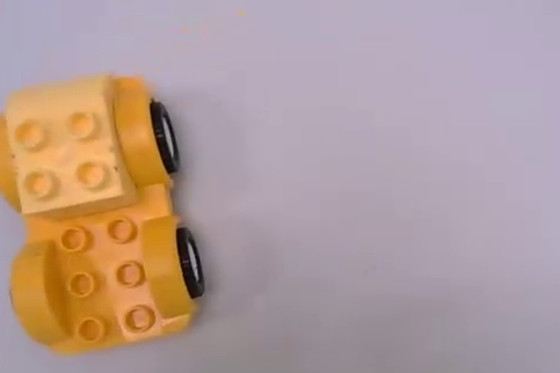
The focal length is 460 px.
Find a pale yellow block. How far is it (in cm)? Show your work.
Position in the image: (67, 159)
Endpoints: (57, 83), (81, 214)
Size in pixels = sqrt((81 - 57)^2 + (214 - 83)^2) = 133 px
Actual size ≈ 4.4 cm
Distance = focal length * actual size / size in pixels = 460 * 4.4 / 133 = 15.2 cm
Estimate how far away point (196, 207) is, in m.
0.183
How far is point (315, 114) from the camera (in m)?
0.189
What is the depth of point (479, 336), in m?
0.189
